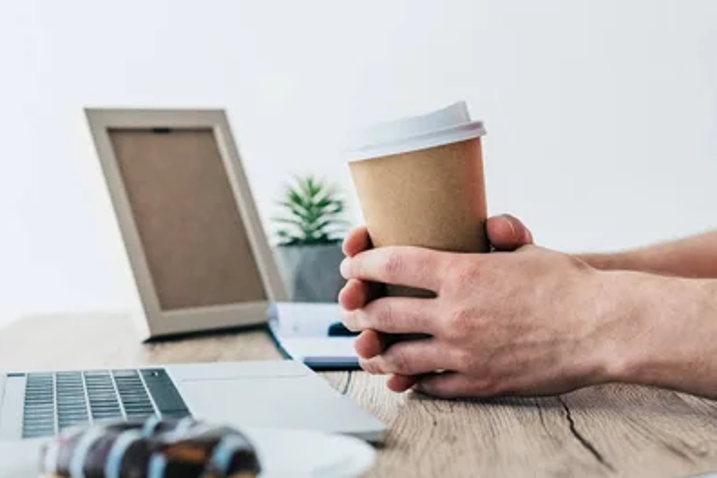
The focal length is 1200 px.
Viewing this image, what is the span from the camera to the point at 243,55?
8.81ft

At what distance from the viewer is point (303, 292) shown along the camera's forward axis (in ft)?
5.93

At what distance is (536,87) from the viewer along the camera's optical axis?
2680 mm

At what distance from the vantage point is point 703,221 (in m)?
2.68

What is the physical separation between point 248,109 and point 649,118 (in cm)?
89

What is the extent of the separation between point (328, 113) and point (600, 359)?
1.81m

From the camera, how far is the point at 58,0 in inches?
105

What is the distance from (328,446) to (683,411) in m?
0.41

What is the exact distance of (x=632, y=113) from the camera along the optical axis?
2671 millimetres

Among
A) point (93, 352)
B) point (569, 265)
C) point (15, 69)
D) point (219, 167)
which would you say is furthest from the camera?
point (15, 69)

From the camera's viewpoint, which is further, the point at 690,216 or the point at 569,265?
the point at 690,216

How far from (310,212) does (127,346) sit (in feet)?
1.25

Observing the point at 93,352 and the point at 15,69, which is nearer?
the point at 93,352

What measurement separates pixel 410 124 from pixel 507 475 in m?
0.32

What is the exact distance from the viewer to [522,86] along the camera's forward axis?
8.80ft

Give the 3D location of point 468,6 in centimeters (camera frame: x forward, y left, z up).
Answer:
(268, -24, 52)

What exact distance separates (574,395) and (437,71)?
171 cm

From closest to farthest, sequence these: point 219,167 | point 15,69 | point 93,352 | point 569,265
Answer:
point 569,265
point 93,352
point 219,167
point 15,69

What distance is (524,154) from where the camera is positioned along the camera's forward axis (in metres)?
2.69

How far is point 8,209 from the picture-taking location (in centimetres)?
266

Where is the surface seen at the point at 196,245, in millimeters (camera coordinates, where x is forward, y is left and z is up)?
(1757, 239, -9)

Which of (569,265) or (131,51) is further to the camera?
(131,51)

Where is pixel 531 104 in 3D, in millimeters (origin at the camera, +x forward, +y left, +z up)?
(2680, -384, 300)
